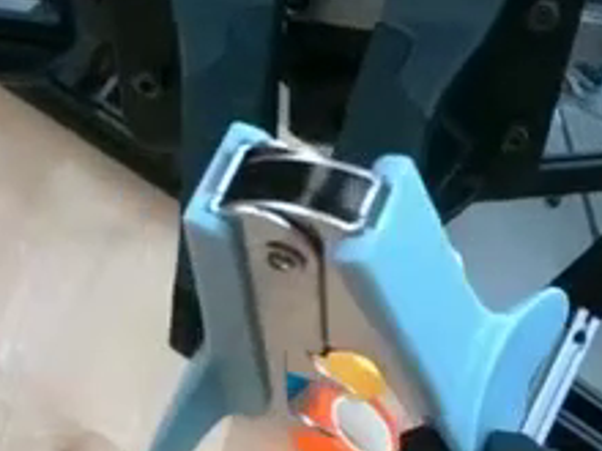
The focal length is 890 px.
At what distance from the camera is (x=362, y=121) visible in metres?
0.121

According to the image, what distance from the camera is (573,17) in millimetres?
143

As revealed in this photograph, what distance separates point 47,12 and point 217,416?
113 millimetres

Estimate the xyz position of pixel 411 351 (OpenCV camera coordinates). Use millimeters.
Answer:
(12, 13, 92)

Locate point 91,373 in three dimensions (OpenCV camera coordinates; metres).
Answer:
(-0.100, 0.072, 0.433)

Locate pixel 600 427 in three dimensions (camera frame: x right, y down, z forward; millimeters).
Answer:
(243, 164, 690)

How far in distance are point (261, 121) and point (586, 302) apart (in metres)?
0.515

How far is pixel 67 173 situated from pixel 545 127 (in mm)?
413

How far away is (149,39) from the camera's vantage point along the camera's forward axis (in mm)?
160

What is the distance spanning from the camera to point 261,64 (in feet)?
0.416

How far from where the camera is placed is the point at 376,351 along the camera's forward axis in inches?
3.76

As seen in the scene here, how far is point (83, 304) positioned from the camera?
0.462 metres

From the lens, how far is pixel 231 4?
134mm

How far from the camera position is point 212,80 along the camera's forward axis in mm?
126

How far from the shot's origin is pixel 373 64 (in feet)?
0.419

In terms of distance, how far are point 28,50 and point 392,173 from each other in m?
0.125

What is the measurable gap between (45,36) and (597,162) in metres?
0.411
